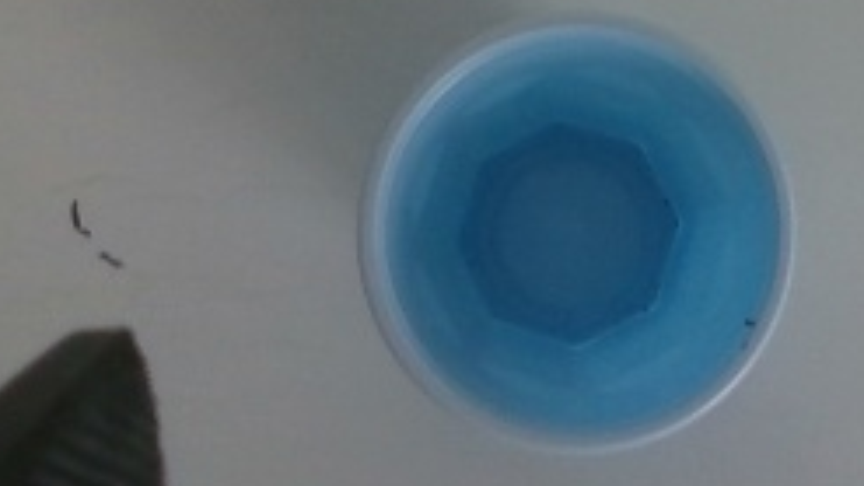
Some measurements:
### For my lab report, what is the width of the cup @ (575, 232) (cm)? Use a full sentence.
The cup @ (575, 232) has a width of 7.0 centimetres.

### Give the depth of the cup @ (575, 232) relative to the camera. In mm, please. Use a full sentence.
The cup @ (575, 232) sits 340 millimetres from the camera.

